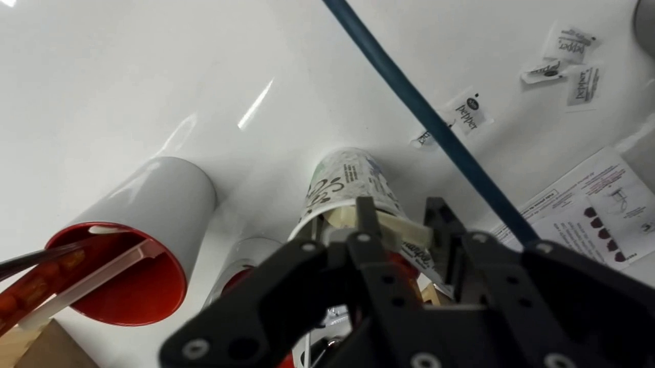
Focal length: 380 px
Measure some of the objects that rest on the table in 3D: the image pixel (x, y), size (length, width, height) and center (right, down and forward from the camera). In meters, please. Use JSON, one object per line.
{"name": "white and red cup", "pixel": [170, 202], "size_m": [0.087, 0.081, 0.112], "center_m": [-0.132, 0.034, 0.294]}

